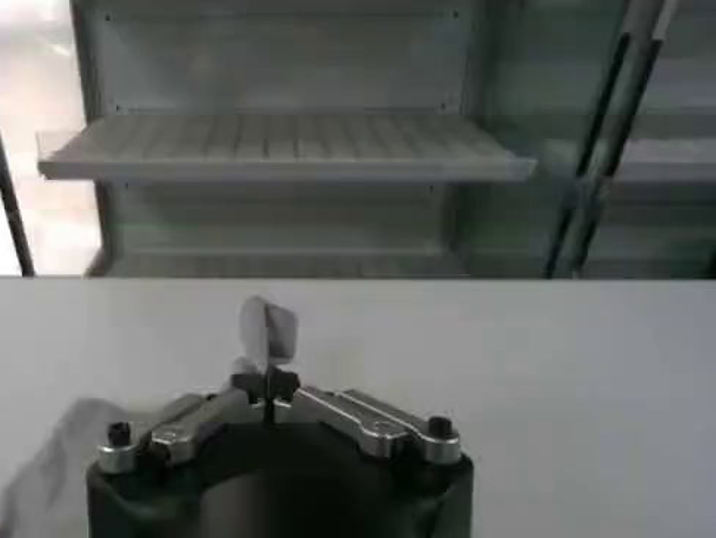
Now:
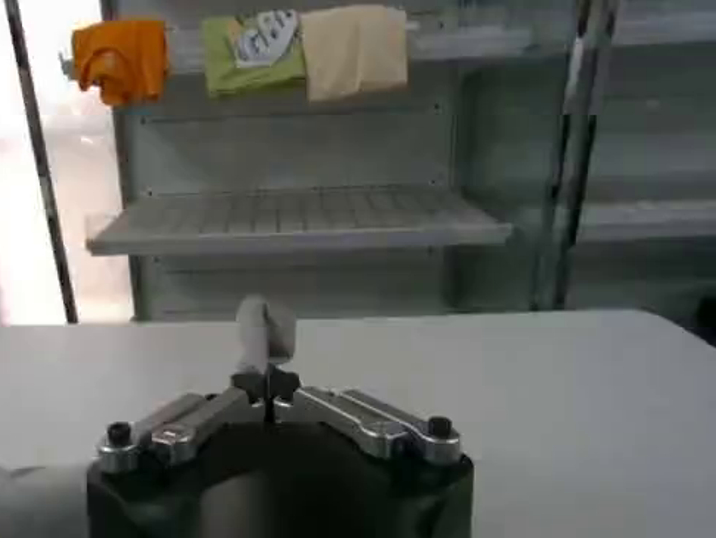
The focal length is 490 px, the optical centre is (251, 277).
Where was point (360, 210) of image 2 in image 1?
[360, 136]
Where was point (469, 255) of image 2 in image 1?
[475, 193]
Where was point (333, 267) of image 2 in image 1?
[324, 200]
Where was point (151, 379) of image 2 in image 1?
[88, 373]
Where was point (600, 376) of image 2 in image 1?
out of view
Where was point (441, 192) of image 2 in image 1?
[452, 119]
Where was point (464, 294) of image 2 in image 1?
[470, 233]
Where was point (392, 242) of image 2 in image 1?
[398, 176]
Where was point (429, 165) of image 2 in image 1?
[440, 87]
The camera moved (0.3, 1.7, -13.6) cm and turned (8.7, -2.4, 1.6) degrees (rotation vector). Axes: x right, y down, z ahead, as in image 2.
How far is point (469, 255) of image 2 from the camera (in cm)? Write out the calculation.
Match in image 1: (475, 193)
Lens distortion: small
With the camera's turn undone = (475, 193) rotated by (-8.7, 2.4, -1.6) degrees = (495, 261)
Shift in x = 495 - 469 = 26 px
Pixels from centre = 495 - 251 = 244 px
Depth = (focal length × move right - pixels from centre × move ahead) / shift = (490 × 0.3 - 244 × (-13.6)) / 26 = (147 - (-3318.4)) / 26 = 3465.4 / 26 = 133.3 cm
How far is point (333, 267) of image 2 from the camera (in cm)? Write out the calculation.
Match in image 1: (324, 200)
Lens distortion: small
With the camera's turn undone = (324, 200) rotated by (-8.7, 2.4, -1.6) degrees = (343, 272)
Shift in x = 343 - 333 = 10 px
Pixels from centre = 343 - 251 = 92 px
Depth = (focal length × move right - pixels from centre × move ahead) / shift = (490 × 0.3 - 92 × (-13.6)) / 10 = (147 - (-1251.2)) / 10 = 1398.2 / 10 = 139.8 cm
